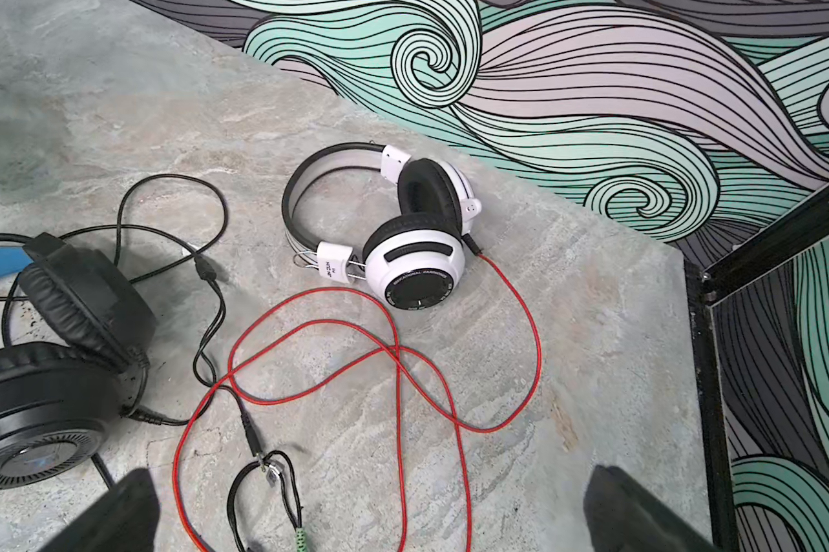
A person stands opposite the camera, facing it. Is 'reach left from the black headphones at pixel 29,405' the right advice for getting the white-and-black headphones at pixel 413,260?
Yes.
If the photo were read like a map with north at the top, which of the black headphones at pixel 29,405 or the white-and-black headphones at pixel 413,260 would be further north?
The white-and-black headphones.
If the camera turned away from the black headphones at pixel 29,405 by mistake, from which edge of the view would the black headphones at pixel 29,405 leave, left or right?
Left.
If a background remover erased everything farther away than the nearer of the black headphones at pixel 29,405 and the white-and-black headphones at pixel 413,260, would the black headphones at pixel 29,405 be erased?
No.
